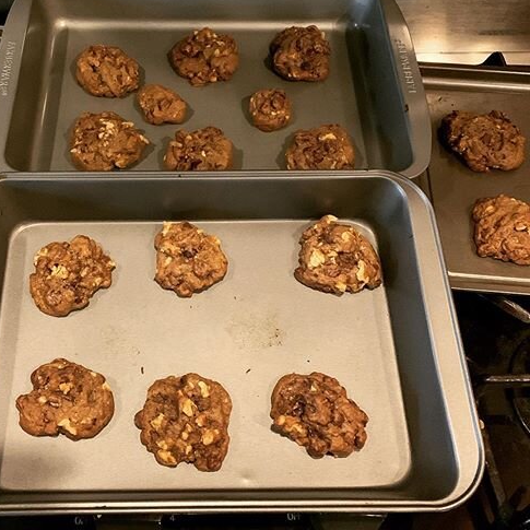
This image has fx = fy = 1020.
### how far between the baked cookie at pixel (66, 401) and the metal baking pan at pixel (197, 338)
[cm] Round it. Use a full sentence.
The vector from the baked cookie at pixel (66, 401) to the metal baking pan at pixel (197, 338) has a length of 11 cm.

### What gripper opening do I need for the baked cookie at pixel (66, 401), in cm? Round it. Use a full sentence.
The span of the baked cookie at pixel (66, 401) from edge to edge is 7 cm.

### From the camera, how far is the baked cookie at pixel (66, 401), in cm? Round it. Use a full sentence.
Seen from the camera, the baked cookie at pixel (66, 401) lies at a depth of 69 cm.

